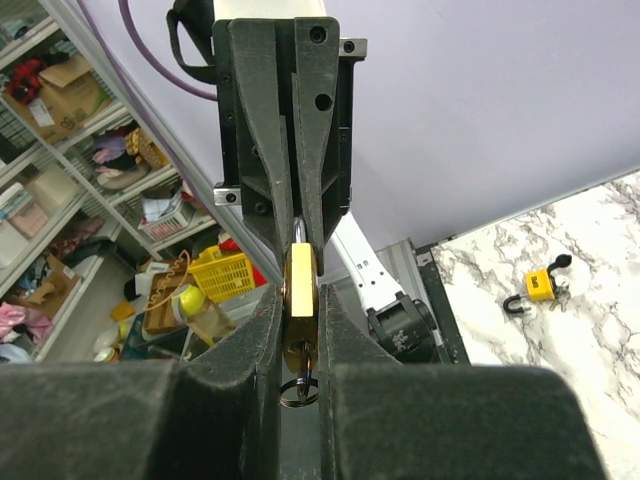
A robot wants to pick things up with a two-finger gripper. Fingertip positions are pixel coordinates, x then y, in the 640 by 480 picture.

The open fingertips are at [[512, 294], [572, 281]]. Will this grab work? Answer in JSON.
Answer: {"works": true}

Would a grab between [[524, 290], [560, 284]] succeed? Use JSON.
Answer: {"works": true}

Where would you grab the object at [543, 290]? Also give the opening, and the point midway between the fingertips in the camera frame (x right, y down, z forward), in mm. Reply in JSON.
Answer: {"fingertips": [[521, 292], [565, 287]], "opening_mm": 62, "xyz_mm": [346, 75, 612]}

